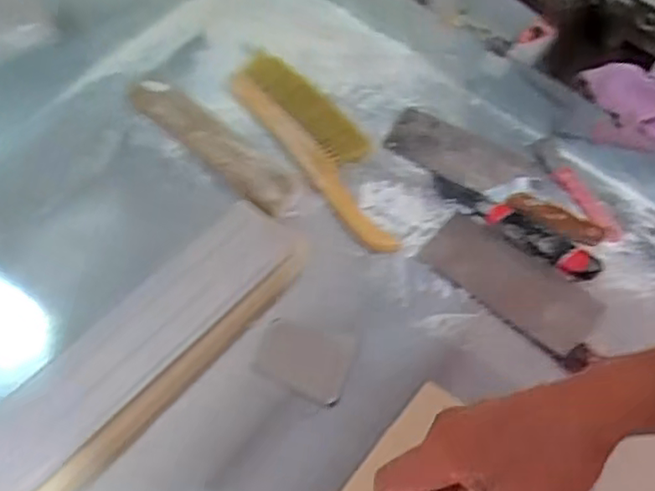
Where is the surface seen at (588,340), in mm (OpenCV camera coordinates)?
(299, 109, 722)

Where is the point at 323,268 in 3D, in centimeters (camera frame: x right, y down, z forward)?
(-0.4, 2.7, 73.8)

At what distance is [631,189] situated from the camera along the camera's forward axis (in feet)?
2.763

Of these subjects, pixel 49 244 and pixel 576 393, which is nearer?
pixel 576 393

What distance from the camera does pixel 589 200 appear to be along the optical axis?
2.746 feet

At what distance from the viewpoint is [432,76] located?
900 mm

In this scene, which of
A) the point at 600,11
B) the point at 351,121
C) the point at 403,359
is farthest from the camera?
the point at 600,11

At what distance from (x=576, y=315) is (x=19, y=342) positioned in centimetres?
64.4

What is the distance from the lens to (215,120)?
82.7cm

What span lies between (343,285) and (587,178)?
1.229ft

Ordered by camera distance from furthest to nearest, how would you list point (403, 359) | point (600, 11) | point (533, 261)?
point (600, 11) → point (533, 261) → point (403, 359)

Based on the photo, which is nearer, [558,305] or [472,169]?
[558,305]

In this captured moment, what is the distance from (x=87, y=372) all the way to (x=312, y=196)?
330mm

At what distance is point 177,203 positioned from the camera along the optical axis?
0.785 metres

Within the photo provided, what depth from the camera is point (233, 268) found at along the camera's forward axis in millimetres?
707

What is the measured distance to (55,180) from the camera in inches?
32.43

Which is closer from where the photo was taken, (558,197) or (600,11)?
(558,197)

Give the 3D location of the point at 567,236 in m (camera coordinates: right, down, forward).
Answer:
(0.297, -0.011, 0.778)

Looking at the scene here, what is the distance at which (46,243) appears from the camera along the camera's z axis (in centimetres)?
78.0

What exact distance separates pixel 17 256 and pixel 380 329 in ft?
1.475

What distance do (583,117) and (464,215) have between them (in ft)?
0.830

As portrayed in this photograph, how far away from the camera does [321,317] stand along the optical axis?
2.344 feet

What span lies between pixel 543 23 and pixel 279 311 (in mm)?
525
